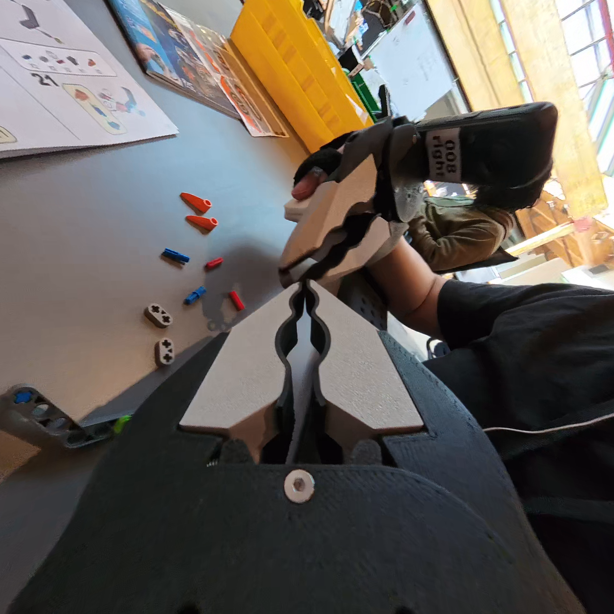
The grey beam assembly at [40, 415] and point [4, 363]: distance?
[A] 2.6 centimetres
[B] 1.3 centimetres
[A]

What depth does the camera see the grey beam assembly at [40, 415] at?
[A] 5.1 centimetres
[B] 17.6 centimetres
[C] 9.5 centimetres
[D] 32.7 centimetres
[C]

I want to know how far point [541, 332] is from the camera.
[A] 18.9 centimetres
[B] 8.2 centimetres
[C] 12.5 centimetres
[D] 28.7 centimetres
[D]

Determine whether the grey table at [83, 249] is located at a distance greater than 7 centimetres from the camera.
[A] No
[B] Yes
[B]

